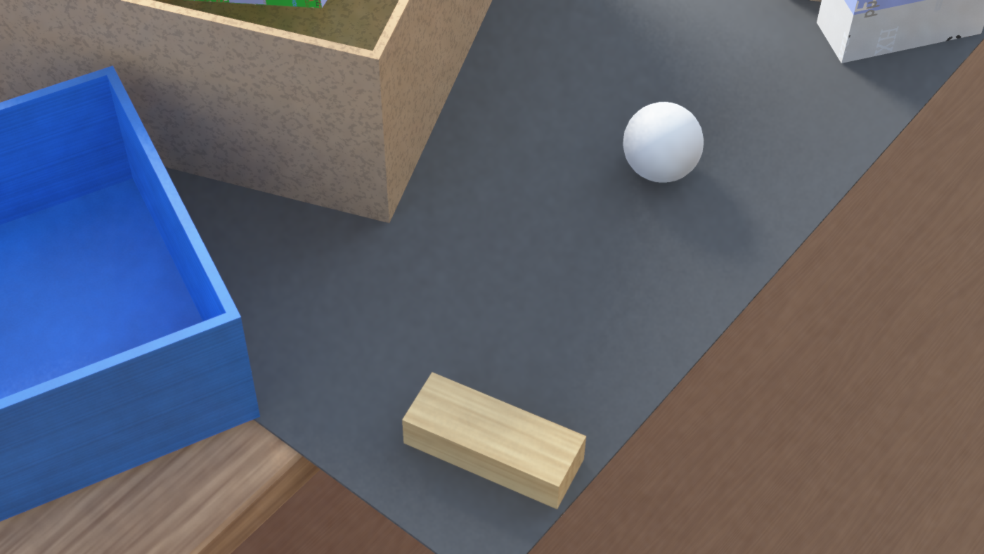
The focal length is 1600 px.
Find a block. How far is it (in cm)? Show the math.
Location: (494, 439)
Opposite edges: (412, 404), (575, 474)
Apparent span = sqrt((575 - 412)**2 + (474 - 404)**2) = 177 px
True span ~ 8.4 cm
Depth = focal length * true span / apparent span = 1600 * 8.4 / 177 = 75.9 cm
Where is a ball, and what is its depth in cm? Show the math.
Location: (663, 142)
Opposite edges: (645, 178), (681, 106)
Apparent span = sqrt((681 - 645)**2 + (178 - 106)**2) = 80 px
True span ~ 4.2 cm
Depth = focal length * true span / apparent span = 1600 * 4.2 / 80 = 84.0 cm
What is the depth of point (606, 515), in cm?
145.9
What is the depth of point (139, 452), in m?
0.75
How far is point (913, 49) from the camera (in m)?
0.93
